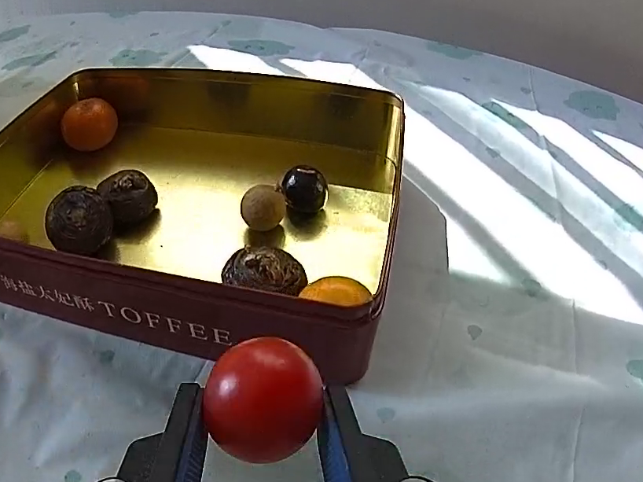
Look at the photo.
Panning a tight window horizontally from the dark wrinkled fruit @ (77, 222) toward the red tomato @ (265, 392): is that a pan to the right or left?
Right

To slide the red tomato @ (265, 392) horizontally in the image until it touches the dark wrinkled fruit @ (77, 222), which way does the red tomato @ (265, 392) move, left or right?
Left

Suppose a leash fixed at the camera lets a toy go as far as the red tomato @ (265, 392) at most. Could the toy get to the dark wrinkled fruit @ (77, 222)?
No

